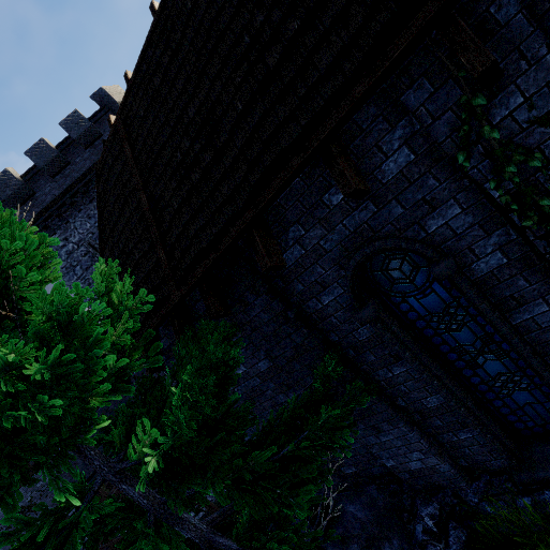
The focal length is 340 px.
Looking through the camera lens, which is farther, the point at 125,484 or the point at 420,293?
the point at 420,293

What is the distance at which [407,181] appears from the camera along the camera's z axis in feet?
11.6

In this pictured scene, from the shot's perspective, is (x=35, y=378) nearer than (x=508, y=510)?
Yes

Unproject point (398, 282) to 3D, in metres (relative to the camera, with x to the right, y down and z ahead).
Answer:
(1.71, 0.10, 4.60)

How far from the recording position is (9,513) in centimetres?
225

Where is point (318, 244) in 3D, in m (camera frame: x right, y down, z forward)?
(0.58, -0.39, 4.38)

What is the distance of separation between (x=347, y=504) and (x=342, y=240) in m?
4.39

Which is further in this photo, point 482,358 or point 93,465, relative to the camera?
point 482,358

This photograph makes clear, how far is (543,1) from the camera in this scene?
246 cm

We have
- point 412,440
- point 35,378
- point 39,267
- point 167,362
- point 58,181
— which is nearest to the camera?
point 35,378

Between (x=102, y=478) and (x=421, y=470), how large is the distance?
475 cm

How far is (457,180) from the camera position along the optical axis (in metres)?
3.33

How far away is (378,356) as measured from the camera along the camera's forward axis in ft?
16.2

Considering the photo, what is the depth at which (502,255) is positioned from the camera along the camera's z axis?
3517mm

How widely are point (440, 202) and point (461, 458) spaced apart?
4316 mm

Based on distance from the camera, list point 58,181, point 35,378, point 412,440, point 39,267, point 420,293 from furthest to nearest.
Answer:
point 58,181
point 412,440
point 420,293
point 39,267
point 35,378

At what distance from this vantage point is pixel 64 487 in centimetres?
348

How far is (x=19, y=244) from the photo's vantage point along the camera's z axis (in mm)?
2669

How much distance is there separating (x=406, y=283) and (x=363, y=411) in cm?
222

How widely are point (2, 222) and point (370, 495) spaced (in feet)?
20.9

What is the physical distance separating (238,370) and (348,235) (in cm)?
362

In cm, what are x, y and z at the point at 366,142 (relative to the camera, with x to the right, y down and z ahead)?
(96, -139, 351)

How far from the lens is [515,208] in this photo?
3.02 m
